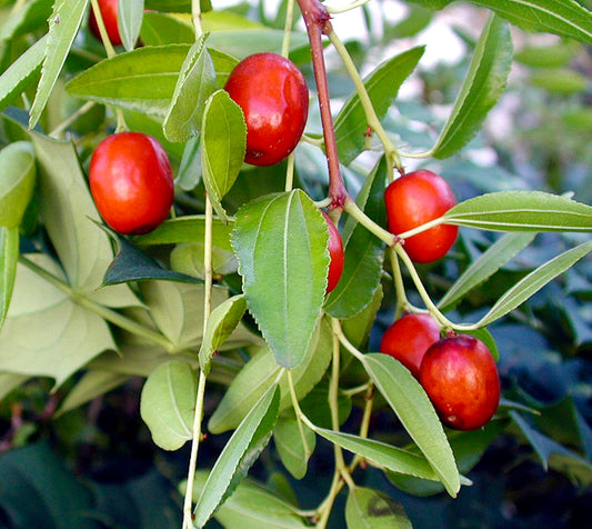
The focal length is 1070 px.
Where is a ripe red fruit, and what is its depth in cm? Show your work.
Pixel: (270, 106)
Opposite edges: (263, 53), (276, 162)
Size in pixels = √((276 - 263)² + (162 - 53)²) = 110 px
Real size ≈ 2.4 cm
Depth = focal length · real size / size in pixels = 1070 · 2.4 / 110 = 23.3 cm
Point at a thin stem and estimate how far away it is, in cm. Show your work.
Pixel: (100, 308)
Opposite edges: (19, 260), (173, 350)
Size in pixels = √((173 - 19)² + (350 - 260)²) = 178 px
Real size ≈ 5.0 cm
Depth = focal length · real size / size in pixels = 1070 · 5.0 / 178 = 30.1 cm
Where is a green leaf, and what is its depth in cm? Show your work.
Pixel: (283, 269)
Opposite edges: (279, 193), (292, 367)
Size in pixels = √((292 - 279)² + (367 - 193)²) = 174 px
Real size ≈ 3.7 cm
Depth = focal length · real size / size in pixels = 1070 · 3.7 / 174 = 22.8 cm
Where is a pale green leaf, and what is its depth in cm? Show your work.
Pixel: (414, 415)
Opposite edges: (377, 353), (459, 488)
Size in pixels = √((459 - 377)² + (488 - 353)²) = 158 px
Real size ≈ 3.5 cm
Depth = focal length · real size / size in pixels = 1070 · 3.5 / 158 = 23.7 cm
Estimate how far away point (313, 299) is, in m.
0.220
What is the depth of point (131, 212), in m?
0.258
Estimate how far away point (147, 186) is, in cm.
25.9
